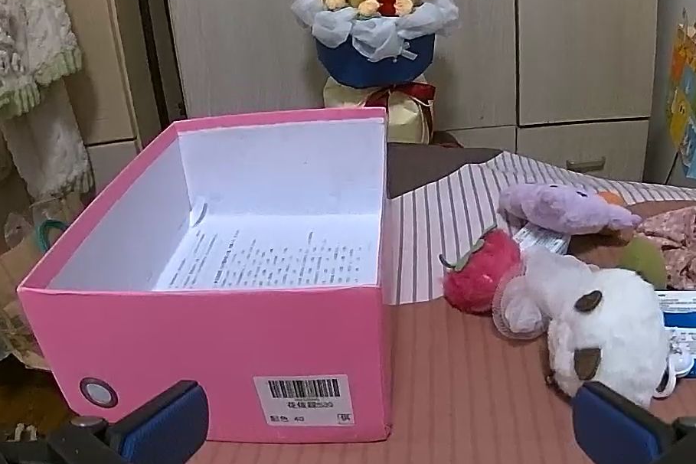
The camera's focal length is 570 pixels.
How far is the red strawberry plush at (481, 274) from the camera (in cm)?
43.1
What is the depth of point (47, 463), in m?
0.080
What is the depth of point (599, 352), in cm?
30.5
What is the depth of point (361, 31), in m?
0.834
